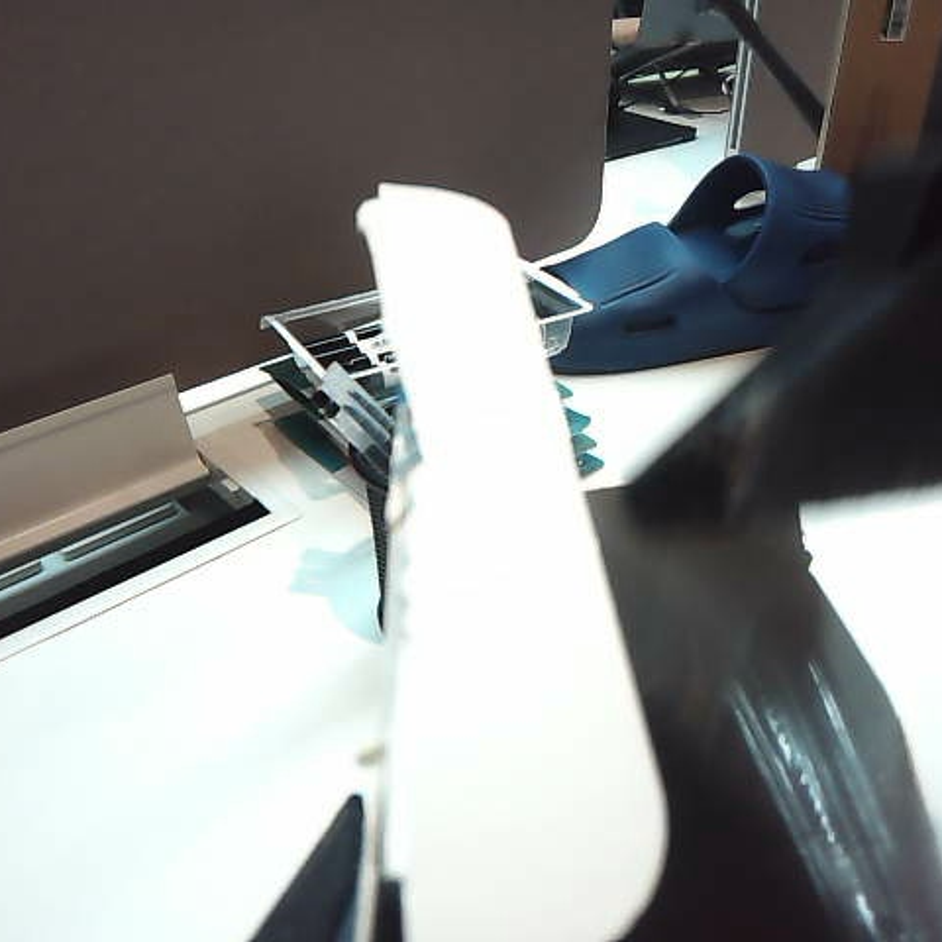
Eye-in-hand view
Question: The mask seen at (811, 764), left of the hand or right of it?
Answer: Right.

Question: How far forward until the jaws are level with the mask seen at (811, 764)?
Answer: About 0.058m.

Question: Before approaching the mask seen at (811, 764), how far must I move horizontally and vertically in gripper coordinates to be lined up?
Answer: 0.074m to the right and 0.051m down.

